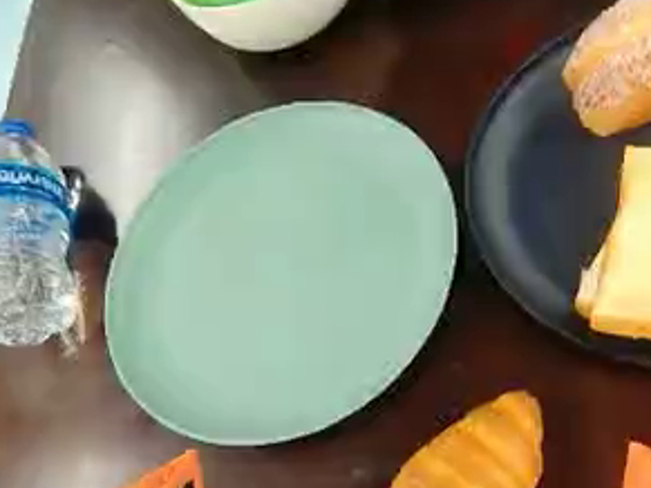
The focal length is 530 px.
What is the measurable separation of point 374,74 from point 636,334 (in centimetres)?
29.2

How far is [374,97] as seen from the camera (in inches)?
17.33

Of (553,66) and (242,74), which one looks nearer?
(553,66)

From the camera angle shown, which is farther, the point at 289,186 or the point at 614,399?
the point at 289,186

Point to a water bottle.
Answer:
(19, 236)

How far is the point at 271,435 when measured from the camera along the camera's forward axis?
31.3 cm

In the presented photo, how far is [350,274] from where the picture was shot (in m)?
0.362

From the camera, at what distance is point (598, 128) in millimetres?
335

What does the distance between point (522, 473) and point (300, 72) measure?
367mm

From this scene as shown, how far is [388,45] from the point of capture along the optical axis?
0.461m

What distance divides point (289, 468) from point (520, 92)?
290 mm

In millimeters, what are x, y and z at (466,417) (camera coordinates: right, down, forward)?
(74, 91, 267)

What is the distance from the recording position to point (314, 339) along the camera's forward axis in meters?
0.348

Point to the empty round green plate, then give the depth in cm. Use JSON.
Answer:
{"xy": [280, 274], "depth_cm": 38.5}

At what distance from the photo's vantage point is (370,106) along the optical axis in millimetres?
438

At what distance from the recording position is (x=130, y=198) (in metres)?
0.487

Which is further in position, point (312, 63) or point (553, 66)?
point (312, 63)

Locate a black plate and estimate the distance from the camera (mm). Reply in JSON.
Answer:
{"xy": [524, 207], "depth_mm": 334}

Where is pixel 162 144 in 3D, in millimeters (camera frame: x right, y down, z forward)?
(-133, -79, 505)

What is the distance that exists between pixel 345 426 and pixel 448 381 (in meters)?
0.069
